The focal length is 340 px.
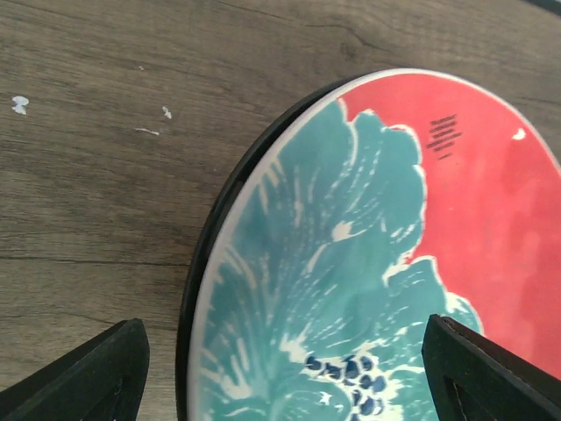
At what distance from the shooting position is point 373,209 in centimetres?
14.1

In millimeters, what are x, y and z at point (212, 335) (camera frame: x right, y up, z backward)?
(-21, -35, -99)

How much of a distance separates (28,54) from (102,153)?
53 millimetres

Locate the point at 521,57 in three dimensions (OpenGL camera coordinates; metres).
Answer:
(0.190, 0.125, -0.272)

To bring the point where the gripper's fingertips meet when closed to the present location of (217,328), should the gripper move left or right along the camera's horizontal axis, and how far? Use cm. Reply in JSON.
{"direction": "left", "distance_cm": 2.0}

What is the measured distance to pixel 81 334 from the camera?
14.9cm

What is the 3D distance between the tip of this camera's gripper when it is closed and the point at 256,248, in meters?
0.029

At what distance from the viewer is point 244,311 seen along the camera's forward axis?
0.107 meters

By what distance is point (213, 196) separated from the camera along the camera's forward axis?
0.175 metres

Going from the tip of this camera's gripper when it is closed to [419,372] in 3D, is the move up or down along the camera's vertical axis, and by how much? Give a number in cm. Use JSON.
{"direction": "down", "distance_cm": 3.4}

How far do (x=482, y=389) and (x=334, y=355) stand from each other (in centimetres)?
7.1

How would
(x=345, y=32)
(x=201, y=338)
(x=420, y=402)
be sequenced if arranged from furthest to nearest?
1. (x=345, y=32)
2. (x=420, y=402)
3. (x=201, y=338)

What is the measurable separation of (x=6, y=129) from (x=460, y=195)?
0.677 feet

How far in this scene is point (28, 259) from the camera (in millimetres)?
145

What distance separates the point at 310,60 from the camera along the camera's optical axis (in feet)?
0.666

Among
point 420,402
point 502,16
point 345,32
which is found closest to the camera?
point 420,402

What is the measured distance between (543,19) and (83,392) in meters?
0.391

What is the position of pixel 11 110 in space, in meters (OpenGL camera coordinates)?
(-0.119, 0.045, -0.148)

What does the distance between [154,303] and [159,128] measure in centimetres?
8.5

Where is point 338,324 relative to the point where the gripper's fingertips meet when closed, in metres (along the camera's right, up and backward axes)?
(0.021, -0.008, -0.037)

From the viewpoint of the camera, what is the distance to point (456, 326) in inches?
3.31

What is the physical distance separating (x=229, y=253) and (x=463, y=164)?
121 mm

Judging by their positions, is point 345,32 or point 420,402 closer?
point 420,402

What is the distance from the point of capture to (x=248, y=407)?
0.109 m

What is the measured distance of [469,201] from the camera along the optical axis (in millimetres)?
165

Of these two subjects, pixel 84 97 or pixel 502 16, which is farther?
pixel 502 16

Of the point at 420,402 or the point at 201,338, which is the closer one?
the point at 201,338
